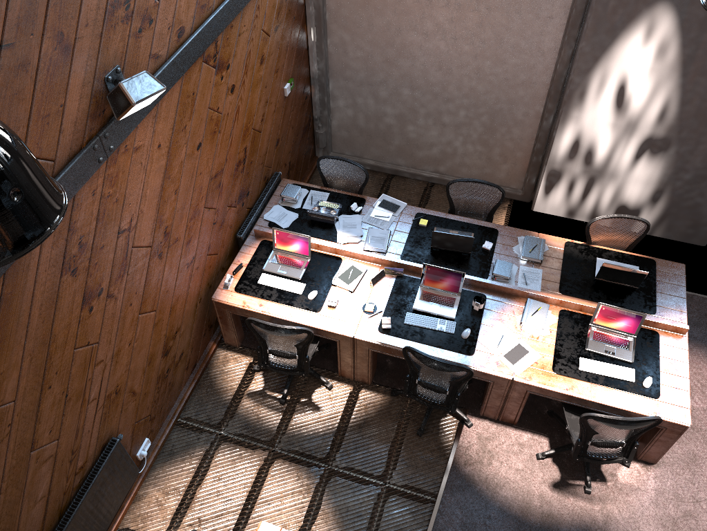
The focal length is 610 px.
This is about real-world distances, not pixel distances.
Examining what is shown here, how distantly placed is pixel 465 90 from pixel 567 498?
4188 mm

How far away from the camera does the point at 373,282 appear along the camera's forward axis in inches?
222

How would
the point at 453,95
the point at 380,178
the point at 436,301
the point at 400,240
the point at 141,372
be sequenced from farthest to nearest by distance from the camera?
the point at 380,178, the point at 453,95, the point at 400,240, the point at 436,301, the point at 141,372

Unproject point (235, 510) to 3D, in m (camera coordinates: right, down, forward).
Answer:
(-0.97, 2.03, 5.07)

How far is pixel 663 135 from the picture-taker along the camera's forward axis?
5973mm

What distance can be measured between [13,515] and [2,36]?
9.21 feet

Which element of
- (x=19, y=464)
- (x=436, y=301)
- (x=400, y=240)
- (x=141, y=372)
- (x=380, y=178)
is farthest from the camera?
(x=380, y=178)

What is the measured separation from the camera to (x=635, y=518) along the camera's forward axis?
499 centimetres

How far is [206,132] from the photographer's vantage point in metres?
5.02

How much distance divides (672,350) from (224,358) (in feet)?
13.3

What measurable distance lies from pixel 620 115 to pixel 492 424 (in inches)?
127

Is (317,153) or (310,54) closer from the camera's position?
(310,54)

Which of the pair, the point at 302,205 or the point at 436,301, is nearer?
the point at 436,301

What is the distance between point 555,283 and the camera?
5667 mm

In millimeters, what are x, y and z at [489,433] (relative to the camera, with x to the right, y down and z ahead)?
(1217, 1502, 5494)

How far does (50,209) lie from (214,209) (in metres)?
3.70

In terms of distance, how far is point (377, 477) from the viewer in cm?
525

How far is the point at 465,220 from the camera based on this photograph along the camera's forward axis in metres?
6.20

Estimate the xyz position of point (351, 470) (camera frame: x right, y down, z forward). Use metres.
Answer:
(-0.02, 1.77, 5.29)

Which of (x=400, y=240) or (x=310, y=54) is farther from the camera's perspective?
(x=310, y=54)

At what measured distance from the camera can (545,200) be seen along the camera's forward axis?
275 inches

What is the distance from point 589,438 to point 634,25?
352 centimetres

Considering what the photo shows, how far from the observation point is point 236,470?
5.30 metres
